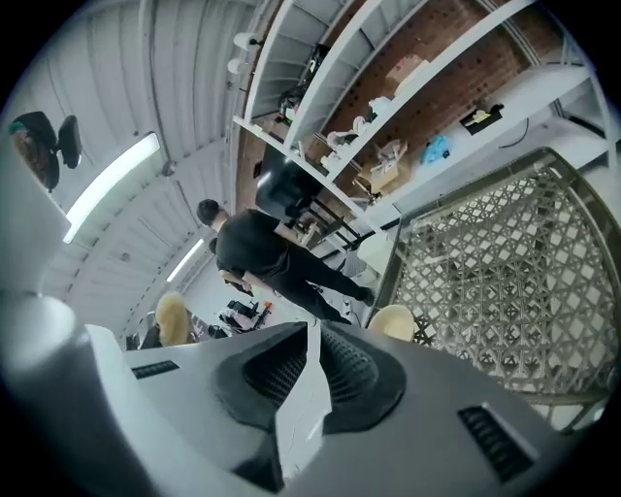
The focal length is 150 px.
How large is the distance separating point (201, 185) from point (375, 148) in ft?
8.683

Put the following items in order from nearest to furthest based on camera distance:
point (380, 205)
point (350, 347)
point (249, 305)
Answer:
point (350, 347), point (380, 205), point (249, 305)

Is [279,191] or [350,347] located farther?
[279,191]

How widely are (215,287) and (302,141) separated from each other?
4137 mm

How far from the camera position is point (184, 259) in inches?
91.72

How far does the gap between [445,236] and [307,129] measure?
3.831ft

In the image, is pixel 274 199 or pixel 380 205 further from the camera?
pixel 274 199

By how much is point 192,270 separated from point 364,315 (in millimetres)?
4300

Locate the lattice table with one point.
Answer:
[506, 272]

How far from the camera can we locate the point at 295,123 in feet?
2.505

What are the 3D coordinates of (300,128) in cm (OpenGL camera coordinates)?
(-8.2, 80.5, -84.1)

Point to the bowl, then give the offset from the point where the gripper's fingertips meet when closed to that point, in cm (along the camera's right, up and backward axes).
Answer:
(391, 320), offset (19.3, -12.0, -19.5)

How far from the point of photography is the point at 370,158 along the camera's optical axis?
4.034 feet

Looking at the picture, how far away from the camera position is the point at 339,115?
3.458ft

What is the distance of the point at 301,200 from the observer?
1.553 meters

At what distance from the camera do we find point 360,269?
136.8 centimetres

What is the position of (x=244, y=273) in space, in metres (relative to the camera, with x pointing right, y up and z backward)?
(-0.487, -0.186, -0.986)

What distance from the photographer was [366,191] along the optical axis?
1020 mm

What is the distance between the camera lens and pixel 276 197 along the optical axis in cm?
168.0
